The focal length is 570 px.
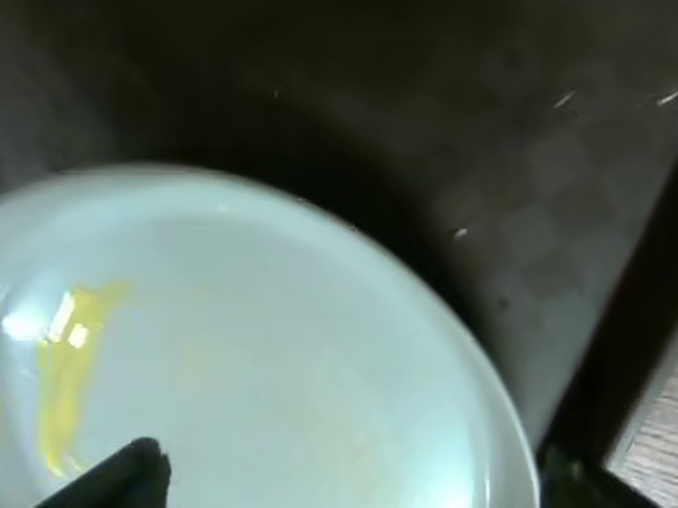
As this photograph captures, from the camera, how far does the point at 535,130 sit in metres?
0.133

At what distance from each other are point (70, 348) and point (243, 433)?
2.26 inches

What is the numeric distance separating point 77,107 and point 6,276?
53 millimetres

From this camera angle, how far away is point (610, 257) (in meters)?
0.137

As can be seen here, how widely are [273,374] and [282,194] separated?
52 millimetres

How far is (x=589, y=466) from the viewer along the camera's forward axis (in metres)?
0.080

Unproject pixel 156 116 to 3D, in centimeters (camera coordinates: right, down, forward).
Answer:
(-4.8, -3.6, 15.0)

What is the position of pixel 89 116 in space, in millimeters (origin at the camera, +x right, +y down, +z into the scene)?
(-67, -37, 154)

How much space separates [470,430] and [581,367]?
3.3 cm

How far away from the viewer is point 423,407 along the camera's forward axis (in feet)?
0.502

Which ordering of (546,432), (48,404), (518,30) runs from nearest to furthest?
(518,30) → (546,432) → (48,404)

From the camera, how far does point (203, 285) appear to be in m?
0.155

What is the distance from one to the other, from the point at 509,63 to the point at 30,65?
0.409ft

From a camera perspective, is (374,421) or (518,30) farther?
(374,421)

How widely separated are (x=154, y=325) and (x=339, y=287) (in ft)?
0.184

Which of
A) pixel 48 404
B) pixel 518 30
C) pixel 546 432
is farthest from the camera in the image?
pixel 48 404

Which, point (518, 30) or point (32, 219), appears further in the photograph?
point (32, 219)

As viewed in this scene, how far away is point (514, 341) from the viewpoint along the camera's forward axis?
147 millimetres

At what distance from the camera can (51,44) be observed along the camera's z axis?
151 millimetres

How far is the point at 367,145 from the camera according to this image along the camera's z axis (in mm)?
142

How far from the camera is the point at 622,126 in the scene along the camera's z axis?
129 millimetres

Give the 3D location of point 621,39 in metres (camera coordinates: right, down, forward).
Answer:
(0.063, -0.048, 0.124)
